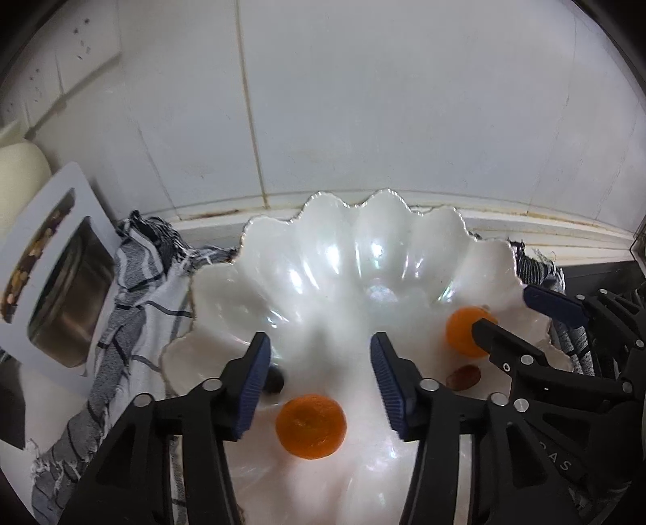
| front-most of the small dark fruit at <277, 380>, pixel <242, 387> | Pixel <242, 387> |
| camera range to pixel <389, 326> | 20.5 cm |
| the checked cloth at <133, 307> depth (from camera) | 20.0 cm |
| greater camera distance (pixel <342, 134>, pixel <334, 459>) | Pixel <342, 134> |
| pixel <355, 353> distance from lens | 19.1 cm |
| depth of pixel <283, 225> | 20.2 cm |
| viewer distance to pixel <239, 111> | 16.5 cm |
